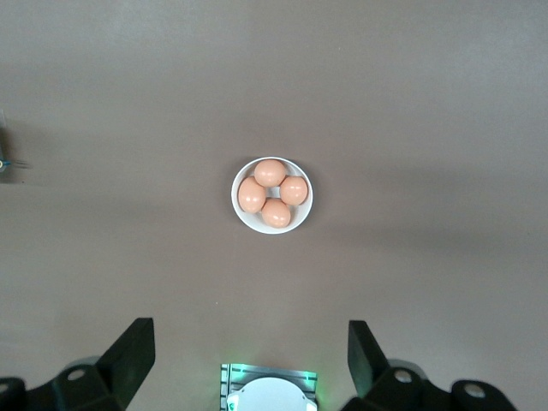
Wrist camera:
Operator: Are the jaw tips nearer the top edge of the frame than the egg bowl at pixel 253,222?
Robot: no
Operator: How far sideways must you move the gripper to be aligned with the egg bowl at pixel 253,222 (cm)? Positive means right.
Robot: -2.0
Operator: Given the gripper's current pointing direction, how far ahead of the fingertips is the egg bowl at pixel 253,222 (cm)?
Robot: 34.8
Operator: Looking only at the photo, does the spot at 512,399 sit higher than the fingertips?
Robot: no
